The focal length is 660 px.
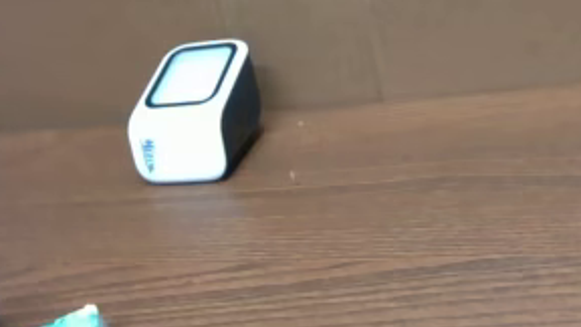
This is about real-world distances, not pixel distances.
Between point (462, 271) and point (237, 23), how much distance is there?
378 millimetres

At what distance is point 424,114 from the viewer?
60.1 centimetres

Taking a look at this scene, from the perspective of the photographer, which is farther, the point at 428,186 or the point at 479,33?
the point at 479,33

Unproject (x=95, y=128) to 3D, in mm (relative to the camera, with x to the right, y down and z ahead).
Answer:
(-216, -41, 778)

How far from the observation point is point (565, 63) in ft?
1.866

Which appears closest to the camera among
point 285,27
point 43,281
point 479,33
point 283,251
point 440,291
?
point 440,291

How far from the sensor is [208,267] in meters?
0.467

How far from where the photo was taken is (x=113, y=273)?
49.1cm

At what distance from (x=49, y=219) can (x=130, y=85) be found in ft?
0.682

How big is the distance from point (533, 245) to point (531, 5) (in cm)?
25.8

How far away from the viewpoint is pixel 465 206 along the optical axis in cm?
45.0

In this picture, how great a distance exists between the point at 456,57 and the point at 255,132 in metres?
0.209

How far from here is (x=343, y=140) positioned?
59.4cm

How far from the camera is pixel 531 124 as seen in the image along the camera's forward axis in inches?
20.85

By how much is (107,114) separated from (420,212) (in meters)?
0.452

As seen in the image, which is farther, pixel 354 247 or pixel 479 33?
pixel 479 33

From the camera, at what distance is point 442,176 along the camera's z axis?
0.493 meters

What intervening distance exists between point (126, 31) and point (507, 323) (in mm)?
525

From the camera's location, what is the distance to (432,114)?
0.596m

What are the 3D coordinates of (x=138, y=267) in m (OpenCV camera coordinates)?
(-0.105, 0.073, 0.491)

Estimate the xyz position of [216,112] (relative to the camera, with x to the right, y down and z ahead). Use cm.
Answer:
(-5.9, -4.3, 55.9)

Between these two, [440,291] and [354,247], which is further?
[354,247]

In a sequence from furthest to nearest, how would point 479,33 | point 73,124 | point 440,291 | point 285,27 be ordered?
1. point 73,124
2. point 285,27
3. point 479,33
4. point 440,291
